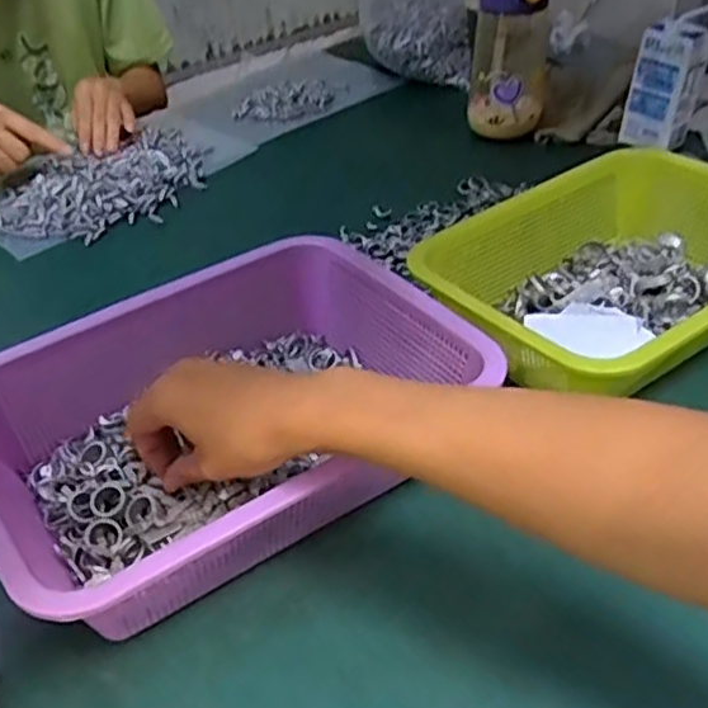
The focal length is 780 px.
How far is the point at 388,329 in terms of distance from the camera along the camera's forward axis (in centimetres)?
54.4

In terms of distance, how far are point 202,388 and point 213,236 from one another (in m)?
0.418

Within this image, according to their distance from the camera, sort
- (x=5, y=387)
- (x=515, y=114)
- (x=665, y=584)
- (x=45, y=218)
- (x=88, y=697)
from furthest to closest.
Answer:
1. (x=515, y=114)
2. (x=45, y=218)
3. (x=5, y=387)
4. (x=88, y=697)
5. (x=665, y=584)

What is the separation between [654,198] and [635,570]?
0.473 meters

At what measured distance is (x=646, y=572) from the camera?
11.62 inches

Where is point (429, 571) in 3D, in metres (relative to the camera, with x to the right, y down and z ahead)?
(0.043, 0.126, 0.440)

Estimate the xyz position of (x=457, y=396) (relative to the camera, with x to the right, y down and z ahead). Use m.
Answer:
(0.042, 0.019, 0.325)

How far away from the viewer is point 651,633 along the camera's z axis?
1.285 ft

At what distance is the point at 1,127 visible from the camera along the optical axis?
31.85 inches

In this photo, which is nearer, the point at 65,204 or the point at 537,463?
the point at 537,463

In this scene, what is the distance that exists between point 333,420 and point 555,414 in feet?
0.317

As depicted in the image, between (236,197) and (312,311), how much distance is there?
11.01 inches

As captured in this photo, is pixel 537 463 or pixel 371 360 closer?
pixel 537 463

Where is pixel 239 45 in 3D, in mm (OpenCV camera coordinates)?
(-322, -838, 2224)

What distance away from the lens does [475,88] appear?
0.899m

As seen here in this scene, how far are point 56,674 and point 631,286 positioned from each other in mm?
481

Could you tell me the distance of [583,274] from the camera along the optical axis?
2.090 feet

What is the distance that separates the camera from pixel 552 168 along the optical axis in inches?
35.56

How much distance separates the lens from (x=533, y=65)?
34.79 inches

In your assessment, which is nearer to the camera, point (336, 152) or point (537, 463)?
point (537, 463)

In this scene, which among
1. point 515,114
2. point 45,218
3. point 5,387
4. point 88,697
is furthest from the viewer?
point 515,114

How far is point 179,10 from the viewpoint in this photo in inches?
82.21

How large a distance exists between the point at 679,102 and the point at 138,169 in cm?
56.8
